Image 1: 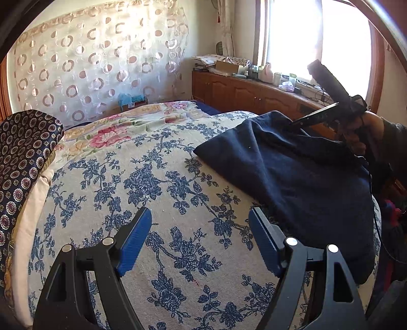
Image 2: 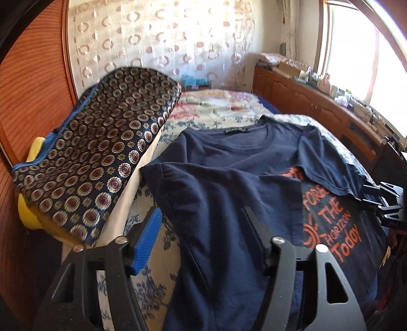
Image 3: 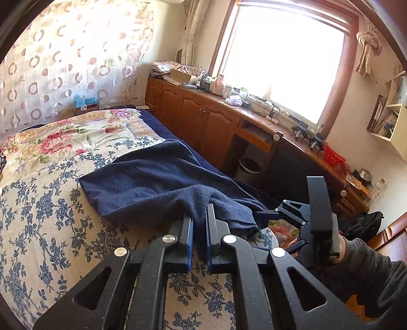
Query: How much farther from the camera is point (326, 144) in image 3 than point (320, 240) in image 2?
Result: 87.2 cm.
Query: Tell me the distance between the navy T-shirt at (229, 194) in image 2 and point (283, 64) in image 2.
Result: About 196.4 cm.
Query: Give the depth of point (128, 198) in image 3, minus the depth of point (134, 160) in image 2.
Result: 8.1 cm.
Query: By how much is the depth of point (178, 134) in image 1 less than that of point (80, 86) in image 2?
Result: 105.1 cm.
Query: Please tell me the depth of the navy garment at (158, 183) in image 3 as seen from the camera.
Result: About 28.9 cm.
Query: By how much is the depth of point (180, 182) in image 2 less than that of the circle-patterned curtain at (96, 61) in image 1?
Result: 92.6 cm.
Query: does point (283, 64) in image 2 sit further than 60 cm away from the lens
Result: Yes.
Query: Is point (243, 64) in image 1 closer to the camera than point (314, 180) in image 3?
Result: No.
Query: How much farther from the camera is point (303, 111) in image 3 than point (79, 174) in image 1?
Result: 101.3 cm.
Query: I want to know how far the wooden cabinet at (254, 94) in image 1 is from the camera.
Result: About 130.0 cm.
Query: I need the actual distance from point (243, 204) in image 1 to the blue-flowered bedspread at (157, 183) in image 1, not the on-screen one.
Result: About 10.9 cm.
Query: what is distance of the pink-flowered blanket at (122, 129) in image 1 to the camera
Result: About 91.0 cm.
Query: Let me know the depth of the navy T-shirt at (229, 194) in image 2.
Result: About 18.7 cm.
